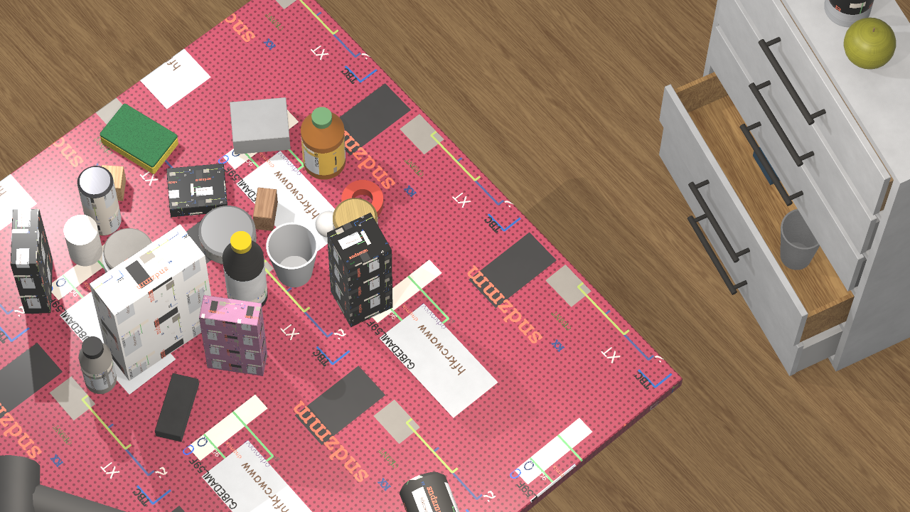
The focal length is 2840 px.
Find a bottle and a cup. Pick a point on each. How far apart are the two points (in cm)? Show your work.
Bottle: at (244, 269), depth: about 409.2 cm
Cup: at (292, 253), depth: about 424.8 cm
Gap across the image: about 6.4 cm
Depth gap = 424.8 - 409.2 = 15.6 cm
Straight-line distance = sqrt(gap across the image^2 + depth gap^2) = sqrt(6.4^2 + 15.6^2) = 16.9 cm
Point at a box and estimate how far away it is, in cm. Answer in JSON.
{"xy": [152, 301], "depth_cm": 400.4}
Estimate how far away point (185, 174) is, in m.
4.284
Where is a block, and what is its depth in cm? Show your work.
Pixel: (177, 407)
Edge pixels: (167, 438), (186, 376)
Size in the image = sqrt((186 - 167)^2 + (438 - 376)^2) = 65 px
True size: about 9.8 cm
Distance = focal length * true size / size in the image = 2840 * 9.8 / 65 = 428.2 cm
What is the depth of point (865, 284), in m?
4.808
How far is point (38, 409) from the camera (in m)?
4.146
